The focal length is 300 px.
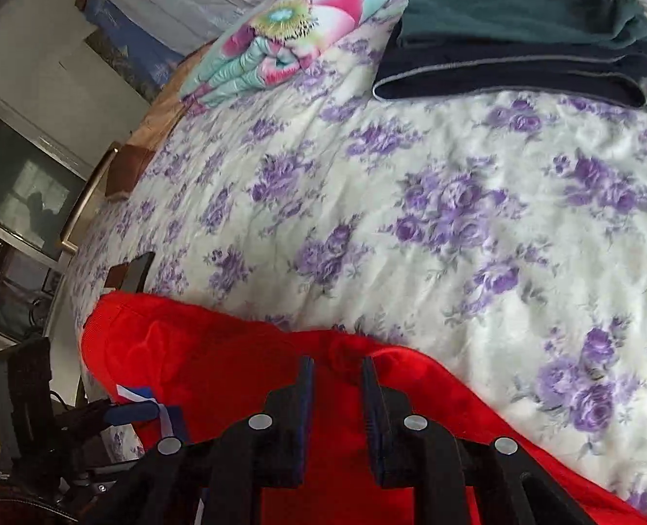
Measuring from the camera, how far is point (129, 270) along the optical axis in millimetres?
365

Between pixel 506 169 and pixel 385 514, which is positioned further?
pixel 506 169

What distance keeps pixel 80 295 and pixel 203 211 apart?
492 millimetres

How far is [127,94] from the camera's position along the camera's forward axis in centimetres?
122.2

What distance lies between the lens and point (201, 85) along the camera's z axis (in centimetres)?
48.4

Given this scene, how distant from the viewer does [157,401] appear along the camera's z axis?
0.203 metres

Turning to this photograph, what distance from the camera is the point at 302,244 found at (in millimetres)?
202

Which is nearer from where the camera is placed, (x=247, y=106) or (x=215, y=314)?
(x=215, y=314)

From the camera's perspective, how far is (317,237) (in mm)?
198

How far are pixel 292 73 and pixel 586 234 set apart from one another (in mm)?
380

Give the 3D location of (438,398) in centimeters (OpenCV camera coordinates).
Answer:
(4.7, 5.5, 10.6)

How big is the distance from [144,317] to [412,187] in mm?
216

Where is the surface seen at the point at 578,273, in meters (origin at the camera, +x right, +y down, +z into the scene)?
(0.110, 0.001, 0.095)

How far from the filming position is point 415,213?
6.42 inches

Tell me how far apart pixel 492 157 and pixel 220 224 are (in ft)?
0.743

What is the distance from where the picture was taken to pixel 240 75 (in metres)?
0.404

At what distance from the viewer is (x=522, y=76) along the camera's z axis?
14.9 centimetres

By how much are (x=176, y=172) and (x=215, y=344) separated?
36.5cm

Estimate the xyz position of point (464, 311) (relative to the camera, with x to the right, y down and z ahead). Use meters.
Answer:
(0.063, 0.021, 0.122)

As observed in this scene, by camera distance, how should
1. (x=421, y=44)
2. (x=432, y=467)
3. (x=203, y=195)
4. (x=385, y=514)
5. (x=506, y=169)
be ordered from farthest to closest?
1. (x=203, y=195)
2. (x=421, y=44)
3. (x=506, y=169)
4. (x=385, y=514)
5. (x=432, y=467)

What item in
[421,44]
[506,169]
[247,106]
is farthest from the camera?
[247,106]

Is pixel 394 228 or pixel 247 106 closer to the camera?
pixel 394 228

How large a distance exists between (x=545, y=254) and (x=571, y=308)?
0.028 meters
